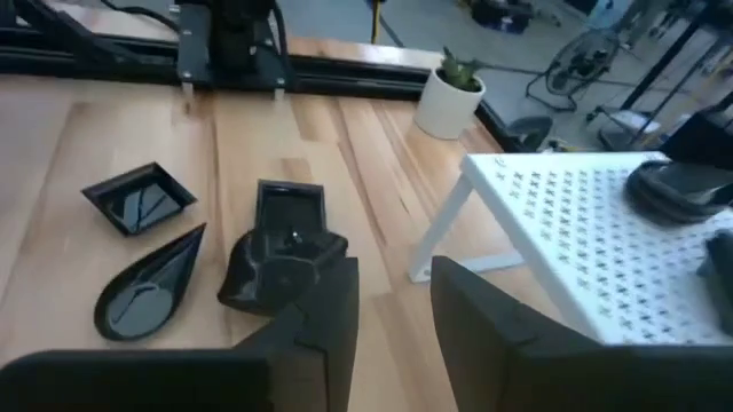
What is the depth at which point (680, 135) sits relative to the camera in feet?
6.21

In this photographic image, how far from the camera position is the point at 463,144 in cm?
51.9

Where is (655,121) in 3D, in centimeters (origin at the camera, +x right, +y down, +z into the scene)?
(210.3, -63.2, 265.5)

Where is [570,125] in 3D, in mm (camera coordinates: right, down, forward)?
(1500, -610, 2679)

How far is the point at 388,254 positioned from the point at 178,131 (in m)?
0.26

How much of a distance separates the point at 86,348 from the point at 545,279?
0.28 m

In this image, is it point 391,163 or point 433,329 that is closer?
point 433,329

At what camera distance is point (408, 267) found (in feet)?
1.14

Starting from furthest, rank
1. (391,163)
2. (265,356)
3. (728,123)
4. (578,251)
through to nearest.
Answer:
(728,123) > (391,163) > (578,251) > (265,356)

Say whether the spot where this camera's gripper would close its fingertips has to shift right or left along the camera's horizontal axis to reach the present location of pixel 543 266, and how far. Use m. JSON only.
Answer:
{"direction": "right", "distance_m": 0.085}

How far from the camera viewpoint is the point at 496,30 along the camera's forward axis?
378.9cm

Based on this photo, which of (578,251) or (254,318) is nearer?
(578,251)

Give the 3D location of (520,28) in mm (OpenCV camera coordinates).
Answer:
(1691, -1957, 3984)

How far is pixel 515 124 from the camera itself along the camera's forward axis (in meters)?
0.53

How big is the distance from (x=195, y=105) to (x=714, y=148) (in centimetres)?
233.7

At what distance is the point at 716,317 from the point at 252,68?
0.48 meters

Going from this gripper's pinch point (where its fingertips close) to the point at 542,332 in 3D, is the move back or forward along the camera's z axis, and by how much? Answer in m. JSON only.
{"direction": "back", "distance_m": 0.045}

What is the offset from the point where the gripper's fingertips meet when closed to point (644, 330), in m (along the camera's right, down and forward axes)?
(0.127, 0.040, 0.071)

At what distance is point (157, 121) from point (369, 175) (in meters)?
0.23

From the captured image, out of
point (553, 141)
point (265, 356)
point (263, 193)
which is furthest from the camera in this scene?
point (553, 141)

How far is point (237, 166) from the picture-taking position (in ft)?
1.24

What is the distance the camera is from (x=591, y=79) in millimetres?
2799

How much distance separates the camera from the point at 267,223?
33.2cm

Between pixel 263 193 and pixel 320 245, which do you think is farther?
pixel 263 193

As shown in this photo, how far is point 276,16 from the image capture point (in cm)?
43.8

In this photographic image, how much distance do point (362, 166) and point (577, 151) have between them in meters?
2.46

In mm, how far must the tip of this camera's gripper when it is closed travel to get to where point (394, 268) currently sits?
237
